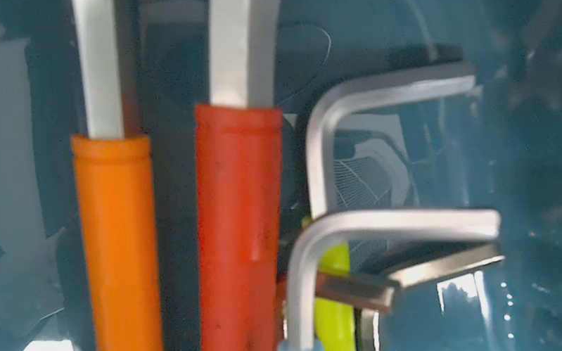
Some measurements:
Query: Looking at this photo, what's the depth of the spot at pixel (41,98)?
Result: 7.7 centimeters
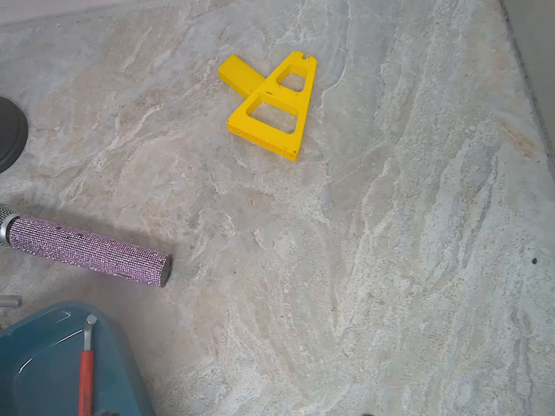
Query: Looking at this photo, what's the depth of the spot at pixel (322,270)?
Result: 37.8 centimeters
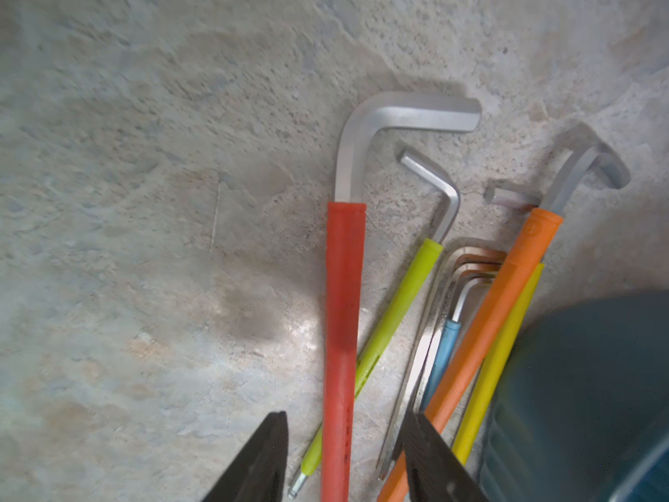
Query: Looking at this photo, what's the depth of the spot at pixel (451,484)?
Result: 5.8 centimeters
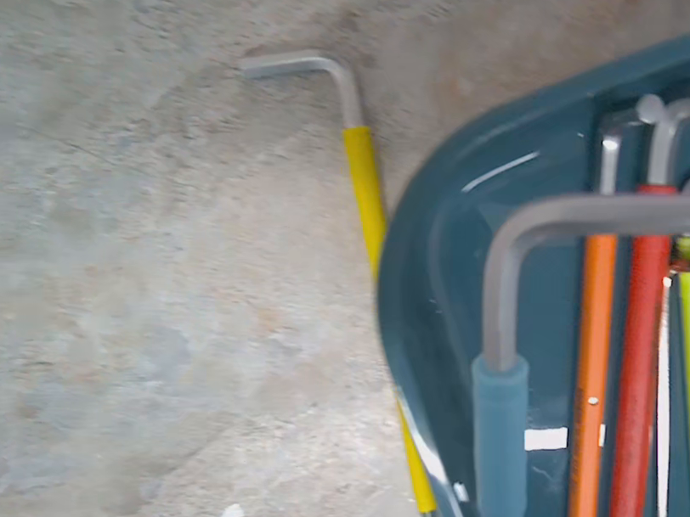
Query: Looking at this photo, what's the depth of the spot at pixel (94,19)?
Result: 21.2 centimeters
